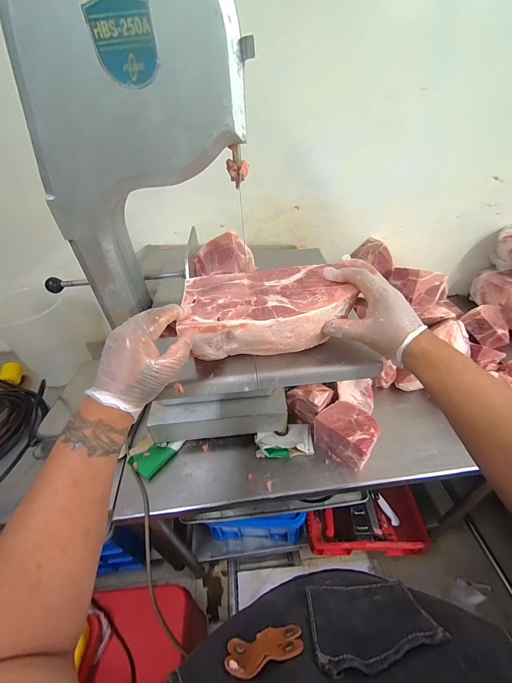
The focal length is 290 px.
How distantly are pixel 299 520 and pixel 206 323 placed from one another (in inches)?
37.48

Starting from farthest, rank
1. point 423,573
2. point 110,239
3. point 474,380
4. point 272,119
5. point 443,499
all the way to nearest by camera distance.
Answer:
point 443,499 → point 423,573 → point 272,119 → point 110,239 → point 474,380

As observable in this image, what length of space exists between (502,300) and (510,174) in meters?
0.38

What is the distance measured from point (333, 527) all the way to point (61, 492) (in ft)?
3.78

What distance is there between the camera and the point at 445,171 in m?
0.85

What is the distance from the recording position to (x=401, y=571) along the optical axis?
1.24 meters

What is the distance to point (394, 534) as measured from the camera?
1130 millimetres

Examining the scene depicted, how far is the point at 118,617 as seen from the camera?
31.00 inches

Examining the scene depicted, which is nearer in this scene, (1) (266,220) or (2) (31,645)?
(2) (31,645)

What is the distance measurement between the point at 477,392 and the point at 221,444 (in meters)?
0.57

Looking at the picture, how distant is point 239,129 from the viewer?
36.3 cm

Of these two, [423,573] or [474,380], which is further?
[423,573]

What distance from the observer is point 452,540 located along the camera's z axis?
123.9 cm

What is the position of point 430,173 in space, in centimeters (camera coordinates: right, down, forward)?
(51.3, -49.3, 85.1)

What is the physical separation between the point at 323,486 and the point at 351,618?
0.40 m

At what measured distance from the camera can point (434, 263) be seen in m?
1.01

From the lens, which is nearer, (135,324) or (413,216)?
(135,324)

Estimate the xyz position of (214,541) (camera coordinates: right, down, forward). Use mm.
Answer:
(-163, 779, 1128)

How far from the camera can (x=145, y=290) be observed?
1.888ft

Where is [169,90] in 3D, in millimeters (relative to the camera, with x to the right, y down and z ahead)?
(-99, -287, 332)

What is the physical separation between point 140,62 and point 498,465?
58.2 centimetres

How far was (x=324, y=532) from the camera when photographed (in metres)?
1.14

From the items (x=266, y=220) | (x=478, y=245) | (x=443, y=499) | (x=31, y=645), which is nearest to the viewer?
(x=31, y=645)
